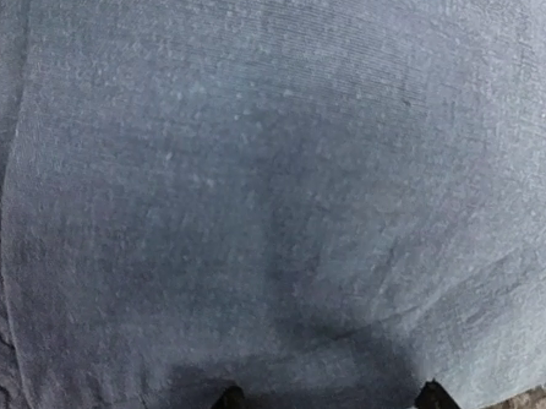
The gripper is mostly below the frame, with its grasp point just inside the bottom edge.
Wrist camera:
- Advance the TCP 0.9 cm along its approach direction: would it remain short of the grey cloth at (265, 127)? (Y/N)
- Y
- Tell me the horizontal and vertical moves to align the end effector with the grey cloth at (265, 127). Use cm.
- 1.5 cm left, then 6.2 cm up
